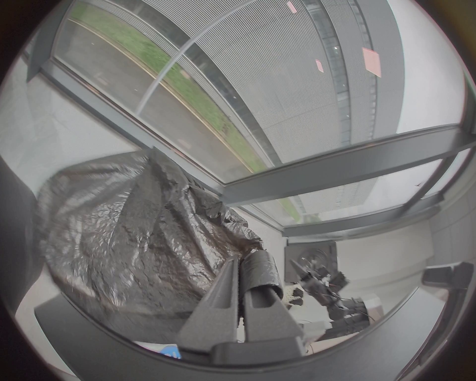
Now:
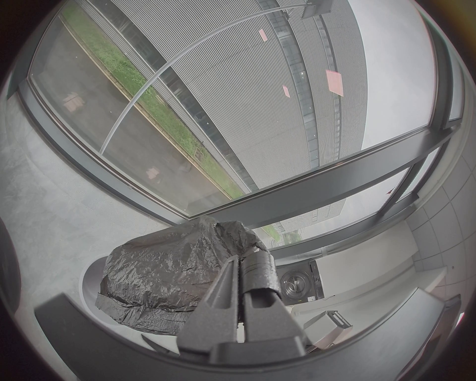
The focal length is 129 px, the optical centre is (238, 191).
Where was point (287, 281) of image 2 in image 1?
[306, 258]
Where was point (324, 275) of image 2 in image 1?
[342, 259]
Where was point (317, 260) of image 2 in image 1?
[337, 242]
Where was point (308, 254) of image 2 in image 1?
[328, 235]
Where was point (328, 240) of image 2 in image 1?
[352, 224]
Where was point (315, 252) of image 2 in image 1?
[336, 234]
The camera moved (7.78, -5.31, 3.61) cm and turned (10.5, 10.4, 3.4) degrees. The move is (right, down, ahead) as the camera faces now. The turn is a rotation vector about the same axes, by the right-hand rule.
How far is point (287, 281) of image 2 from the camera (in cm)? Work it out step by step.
Match in image 1: (306, 258)
Lens distortion: too large to triangulate
Depth by eye ≈ 169.7 cm
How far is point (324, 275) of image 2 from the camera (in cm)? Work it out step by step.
Match in image 1: (342, 259)
Lens distortion: too large to triangulate
Depth by eye ≈ 152.9 cm
